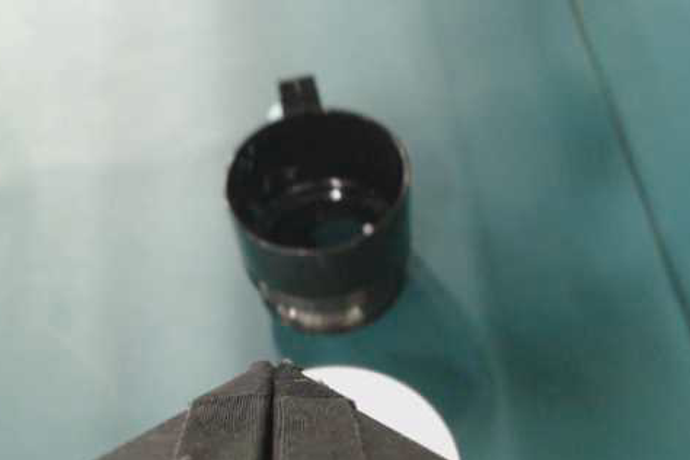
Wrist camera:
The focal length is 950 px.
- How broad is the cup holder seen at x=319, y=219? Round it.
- 7 centimeters
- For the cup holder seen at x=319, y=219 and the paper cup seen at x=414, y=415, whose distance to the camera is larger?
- The cup holder.
